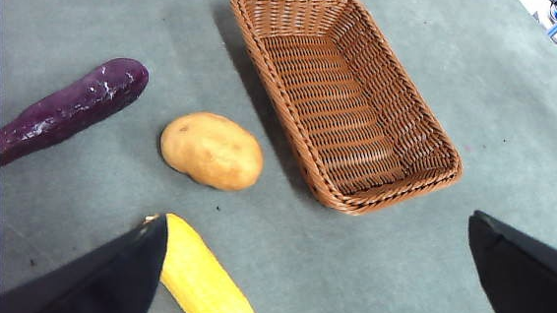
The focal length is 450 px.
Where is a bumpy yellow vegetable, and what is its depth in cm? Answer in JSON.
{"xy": [198, 281], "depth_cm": 33.2}
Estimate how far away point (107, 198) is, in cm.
37.7
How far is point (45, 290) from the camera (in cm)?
8.7
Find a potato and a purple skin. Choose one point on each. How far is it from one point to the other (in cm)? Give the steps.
Potato: pixel (205, 146), depth ≈ 38.6 cm
Purple skin: pixel (114, 83), depth ≈ 39.8 cm
Difference in the image plane ≈ 10.0 cm
Depth difference = 39.8 − 38.6 = 1.2 cm
Total distance = √(difference in the image plane² + depth difference²) = √(10.0² + 1.2²) = 10.1 cm
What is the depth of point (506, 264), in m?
0.111
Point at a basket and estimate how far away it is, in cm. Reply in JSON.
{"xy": [370, 146], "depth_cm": 54.3}
